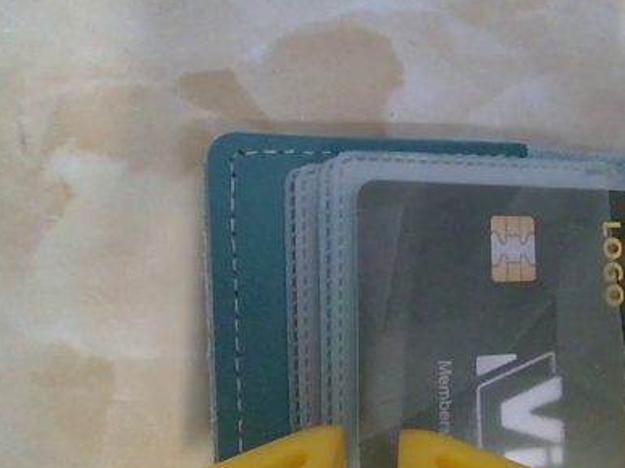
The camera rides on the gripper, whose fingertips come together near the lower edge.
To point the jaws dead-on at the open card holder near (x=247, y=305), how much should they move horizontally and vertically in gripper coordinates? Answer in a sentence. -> In gripper coordinates, pointing the fingers straight at the open card holder near (x=247, y=305) calls for a shift of 0.7 inches to the left and 0.8 inches up.
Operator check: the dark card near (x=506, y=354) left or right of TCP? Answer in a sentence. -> In the photo, the dark card near (x=506, y=354) is found to the right of the gripper.
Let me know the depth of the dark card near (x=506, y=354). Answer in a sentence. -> The photo places the dark card near (x=506, y=354) at a depth of 4.2 inches.
